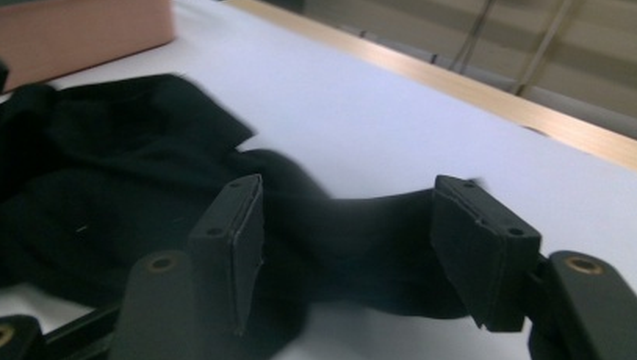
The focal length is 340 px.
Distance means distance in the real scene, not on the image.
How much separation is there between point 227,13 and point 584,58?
1.260 m

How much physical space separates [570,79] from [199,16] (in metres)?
1.318

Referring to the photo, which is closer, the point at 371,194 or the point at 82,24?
the point at 371,194

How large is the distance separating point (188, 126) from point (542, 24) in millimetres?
1376

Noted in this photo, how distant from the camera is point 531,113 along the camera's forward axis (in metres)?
0.402

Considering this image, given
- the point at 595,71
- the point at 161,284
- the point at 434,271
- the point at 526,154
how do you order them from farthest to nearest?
the point at 595,71 > the point at 526,154 > the point at 434,271 > the point at 161,284

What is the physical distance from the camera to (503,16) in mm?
1220

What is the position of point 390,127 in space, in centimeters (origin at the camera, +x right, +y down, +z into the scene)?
(6.9, -5.1, 32.8)

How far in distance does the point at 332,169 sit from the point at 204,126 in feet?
0.344

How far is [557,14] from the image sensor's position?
3.734ft

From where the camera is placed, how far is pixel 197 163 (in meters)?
0.212

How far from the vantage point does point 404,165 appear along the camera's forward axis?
291 mm

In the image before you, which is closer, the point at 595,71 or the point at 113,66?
the point at 113,66

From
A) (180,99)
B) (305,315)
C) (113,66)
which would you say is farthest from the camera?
(113,66)

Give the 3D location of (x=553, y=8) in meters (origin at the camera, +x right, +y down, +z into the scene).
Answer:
(0.789, -0.577, 1.132)

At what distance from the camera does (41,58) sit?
326mm

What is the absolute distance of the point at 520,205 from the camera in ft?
0.868

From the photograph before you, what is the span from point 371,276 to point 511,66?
1431mm

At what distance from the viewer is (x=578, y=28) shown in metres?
1.134

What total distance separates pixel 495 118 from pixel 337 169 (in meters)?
0.192

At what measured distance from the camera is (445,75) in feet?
1.489

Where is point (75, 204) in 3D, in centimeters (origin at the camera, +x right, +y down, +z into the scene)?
(-13.6, 1.4, 18.8)
